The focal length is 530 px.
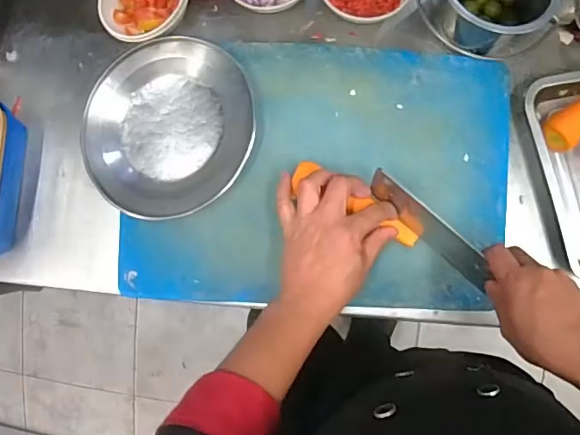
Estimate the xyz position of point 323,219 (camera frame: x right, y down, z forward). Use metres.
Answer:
(0.032, 0.002, 0.513)

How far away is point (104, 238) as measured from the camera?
24.73 inches

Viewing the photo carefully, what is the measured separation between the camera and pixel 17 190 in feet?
2.013

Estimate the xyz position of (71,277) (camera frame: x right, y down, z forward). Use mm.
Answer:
(-275, 67, 623)

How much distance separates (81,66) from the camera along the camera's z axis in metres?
0.626

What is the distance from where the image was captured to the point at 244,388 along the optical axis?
0.435 metres

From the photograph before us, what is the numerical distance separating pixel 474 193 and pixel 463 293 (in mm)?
117

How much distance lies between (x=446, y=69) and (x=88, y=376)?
4.472 ft

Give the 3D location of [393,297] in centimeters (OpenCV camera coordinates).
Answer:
(11.6, 9.0, 58.8)

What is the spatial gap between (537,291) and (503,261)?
0.045 meters

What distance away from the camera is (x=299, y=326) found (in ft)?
1.567

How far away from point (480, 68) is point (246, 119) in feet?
0.920

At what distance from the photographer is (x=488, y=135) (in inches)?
23.01

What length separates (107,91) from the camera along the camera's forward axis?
582mm

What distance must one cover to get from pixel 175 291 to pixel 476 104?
0.407 m

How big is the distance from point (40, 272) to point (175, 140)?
0.236 m

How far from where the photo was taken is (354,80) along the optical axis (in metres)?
0.597

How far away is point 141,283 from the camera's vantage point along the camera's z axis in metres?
0.599
